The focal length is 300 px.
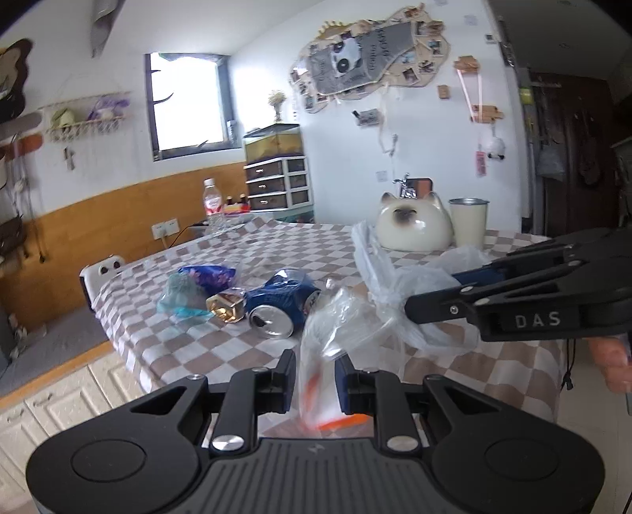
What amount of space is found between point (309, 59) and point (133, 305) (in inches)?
59.79

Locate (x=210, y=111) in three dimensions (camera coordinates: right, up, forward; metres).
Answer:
(-0.731, 1.232, 1.683)

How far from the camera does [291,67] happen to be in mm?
1351

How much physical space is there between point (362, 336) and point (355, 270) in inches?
14.26

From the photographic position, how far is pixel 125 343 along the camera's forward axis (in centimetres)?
37.7

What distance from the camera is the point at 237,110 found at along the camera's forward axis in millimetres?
1758

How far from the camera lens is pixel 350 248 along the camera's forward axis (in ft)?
2.11

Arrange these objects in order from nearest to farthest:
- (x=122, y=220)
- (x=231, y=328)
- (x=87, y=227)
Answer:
(x=231, y=328), (x=87, y=227), (x=122, y=220)

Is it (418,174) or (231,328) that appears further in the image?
(418,174)

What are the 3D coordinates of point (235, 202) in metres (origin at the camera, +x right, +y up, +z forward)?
(-0.536, 0.578, 1.854)

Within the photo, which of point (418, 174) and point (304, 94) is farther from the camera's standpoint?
point (304, 94)

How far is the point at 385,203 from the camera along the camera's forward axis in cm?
60.1

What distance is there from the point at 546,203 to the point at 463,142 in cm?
215.8

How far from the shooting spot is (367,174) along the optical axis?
1.36 m

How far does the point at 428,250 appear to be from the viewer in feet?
1.82

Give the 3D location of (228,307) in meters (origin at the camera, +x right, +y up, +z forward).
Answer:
(-0.119, -0.025, 0.389)

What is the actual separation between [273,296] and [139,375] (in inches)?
7.77

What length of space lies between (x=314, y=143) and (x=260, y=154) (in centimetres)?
30.5

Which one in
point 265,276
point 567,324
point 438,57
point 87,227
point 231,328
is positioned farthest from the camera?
point 87,227

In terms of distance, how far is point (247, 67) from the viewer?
1.54 meters

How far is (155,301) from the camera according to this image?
20.03 inches

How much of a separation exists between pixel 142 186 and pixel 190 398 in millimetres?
1723
